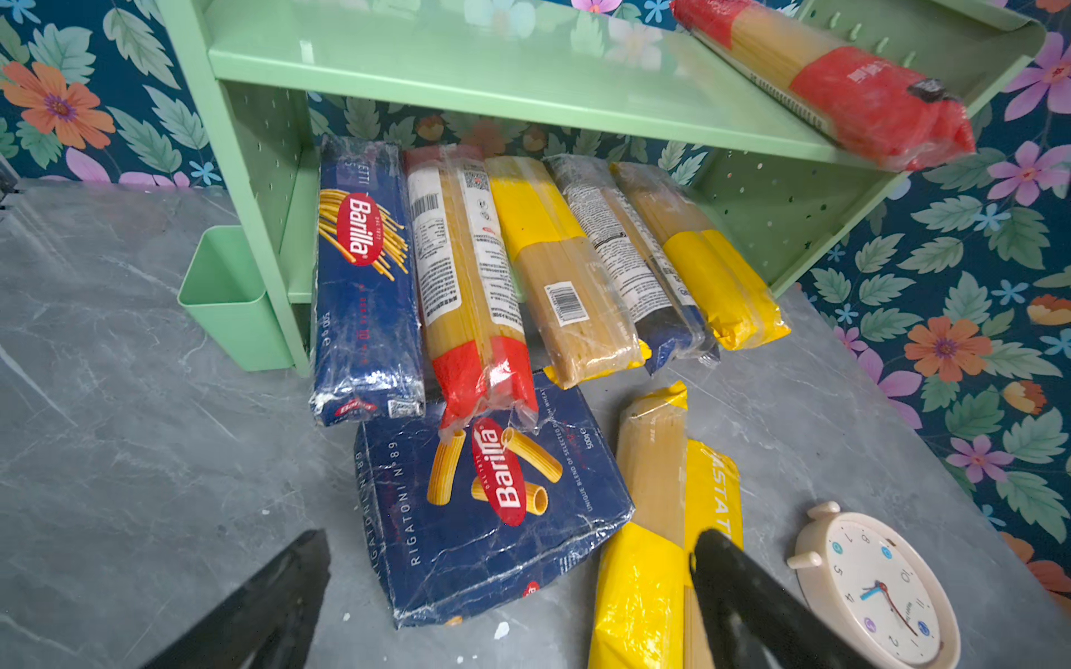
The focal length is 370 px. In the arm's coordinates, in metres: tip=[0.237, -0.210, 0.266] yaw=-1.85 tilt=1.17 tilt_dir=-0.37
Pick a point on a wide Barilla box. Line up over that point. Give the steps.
Wide Barilla box: at (492, 507)
Going straight down, the gripper lands at: (437, 633)
Gap right in the picture ≈ 0.029 m
Gap up in the picture ≈ 0.071 m
Picture right, in the arm's axes = (cos(yaw), sin(yaw)) = (cos(-1.85), sin(-1.85)) = (-0.276, -0.961)
Picture up, in the arm's axes = (-sin(yaw), cos(yaw)) = (0.961, -0.276)
Move = gap right × picture right + gap up × picture up = 0.029 × (-0.276, -0.961) + 0.071 × (0.961, -0.276) = (0.060, -0.047) m
Target = tip + move = (0.237, -0.210) + (0.060, -0.047) = (0.297, -0.257) m
Distance to move = √(0.060² + (-0.047)²) = 0.076 m
Lined up before the move (within 0.02 m)? 0.076 ≥ 0.02, so no
